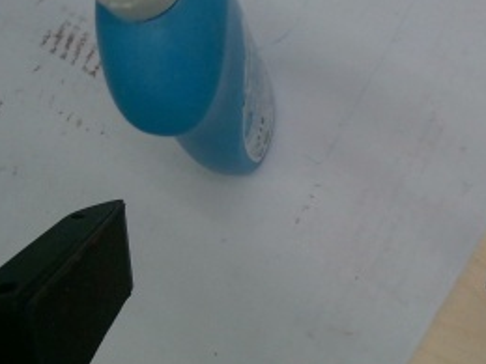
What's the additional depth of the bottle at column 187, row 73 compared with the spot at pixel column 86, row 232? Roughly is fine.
76 millimetres.
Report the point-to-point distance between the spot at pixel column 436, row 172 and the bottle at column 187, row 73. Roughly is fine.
205 millimetres.
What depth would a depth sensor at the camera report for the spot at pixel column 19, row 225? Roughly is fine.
342 millimetres.
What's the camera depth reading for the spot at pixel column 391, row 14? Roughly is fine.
301 millimetres.
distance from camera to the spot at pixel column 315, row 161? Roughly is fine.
300 millimetres.
